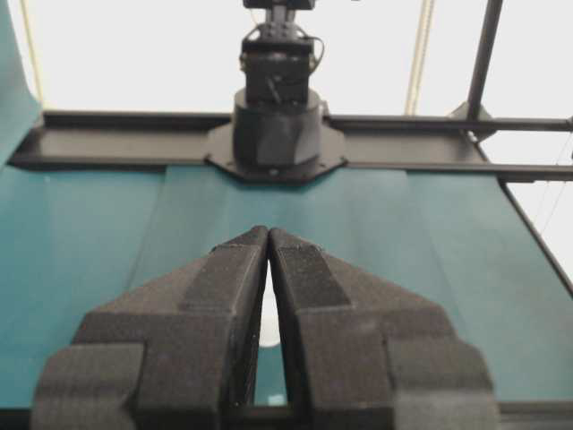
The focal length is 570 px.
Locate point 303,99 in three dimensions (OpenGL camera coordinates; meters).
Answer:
(0.034, 0.137, -0.701)

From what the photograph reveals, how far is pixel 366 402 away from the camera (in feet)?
0.27

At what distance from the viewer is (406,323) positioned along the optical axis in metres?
0.09

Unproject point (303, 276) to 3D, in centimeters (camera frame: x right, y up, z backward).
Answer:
(0.5, -1.3, -11.5)

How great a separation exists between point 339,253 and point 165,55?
0.64m

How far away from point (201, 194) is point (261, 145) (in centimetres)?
9.9

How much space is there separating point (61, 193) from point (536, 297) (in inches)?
21.94

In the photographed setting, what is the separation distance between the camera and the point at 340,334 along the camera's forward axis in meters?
0.09

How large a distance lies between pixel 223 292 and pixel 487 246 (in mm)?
572

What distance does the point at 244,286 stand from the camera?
114mm

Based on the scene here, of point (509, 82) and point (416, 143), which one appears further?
point (509, 82)

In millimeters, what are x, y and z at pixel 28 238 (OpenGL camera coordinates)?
(-275, -31, -631)

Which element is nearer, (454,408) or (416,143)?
(454,408)

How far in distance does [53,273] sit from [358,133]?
0.50 meters

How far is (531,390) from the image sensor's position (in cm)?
45.7

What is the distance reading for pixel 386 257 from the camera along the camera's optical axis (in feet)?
1.99

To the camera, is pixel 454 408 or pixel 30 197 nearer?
pixel 454 408

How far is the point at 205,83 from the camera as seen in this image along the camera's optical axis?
1.11 meters

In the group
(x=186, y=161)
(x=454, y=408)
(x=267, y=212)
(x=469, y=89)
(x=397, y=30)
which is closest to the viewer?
(x=454, y=408)

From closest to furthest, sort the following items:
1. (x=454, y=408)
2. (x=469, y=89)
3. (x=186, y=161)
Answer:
(x=454, y=408)
(x=186, y=161)
(x=469, y=89)

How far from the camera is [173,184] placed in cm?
72.9

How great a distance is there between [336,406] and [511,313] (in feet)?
1.66

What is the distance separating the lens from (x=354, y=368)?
3.47 inches
